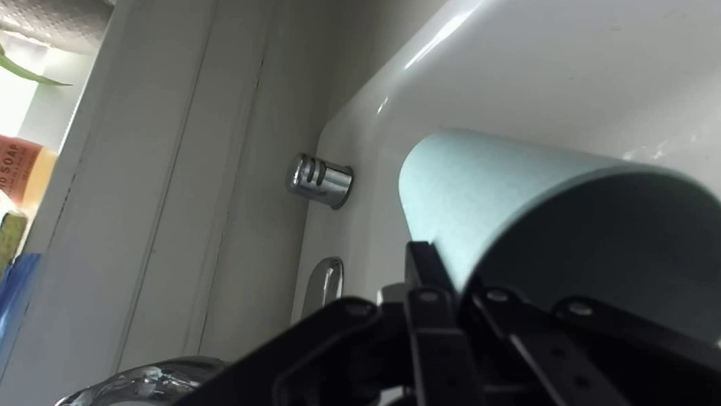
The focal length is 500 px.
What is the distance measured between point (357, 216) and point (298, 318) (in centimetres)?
12.1

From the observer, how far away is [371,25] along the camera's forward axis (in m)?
0.562

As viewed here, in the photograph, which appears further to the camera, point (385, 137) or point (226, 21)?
point (226, 21)

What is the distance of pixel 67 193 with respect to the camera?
488 millimetres

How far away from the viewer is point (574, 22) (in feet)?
1.266

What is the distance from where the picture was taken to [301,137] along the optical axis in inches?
24.06

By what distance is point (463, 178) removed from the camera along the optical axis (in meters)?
0.163

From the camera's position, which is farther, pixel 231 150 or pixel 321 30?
pixel 321 30

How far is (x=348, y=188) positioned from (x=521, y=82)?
184 millimetres

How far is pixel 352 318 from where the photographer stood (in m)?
0.115

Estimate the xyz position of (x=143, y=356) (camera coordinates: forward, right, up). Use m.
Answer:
(0.471, -0.209, -0.148)

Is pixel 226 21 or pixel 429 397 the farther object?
pixel 226 21

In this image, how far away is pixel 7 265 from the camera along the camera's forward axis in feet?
1.463

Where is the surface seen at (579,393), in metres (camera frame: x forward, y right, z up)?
(0.086, 0.037, -0.033)

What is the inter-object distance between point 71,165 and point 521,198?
489 millimetres

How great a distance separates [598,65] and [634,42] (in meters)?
0.033

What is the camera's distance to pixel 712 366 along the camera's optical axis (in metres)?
0.100

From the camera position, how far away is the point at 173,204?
531 millimetres

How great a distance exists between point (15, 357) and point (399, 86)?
1.378ft

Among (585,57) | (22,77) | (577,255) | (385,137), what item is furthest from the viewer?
(22,77)

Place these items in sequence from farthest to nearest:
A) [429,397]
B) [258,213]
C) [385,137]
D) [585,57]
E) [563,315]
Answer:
[258,213] → [385,137] → [585,57] → [563,315] → [429,397]

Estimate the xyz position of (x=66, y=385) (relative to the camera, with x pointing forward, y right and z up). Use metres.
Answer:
(0.437, -0.264, -0.164)

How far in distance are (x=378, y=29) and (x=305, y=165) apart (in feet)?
0.580
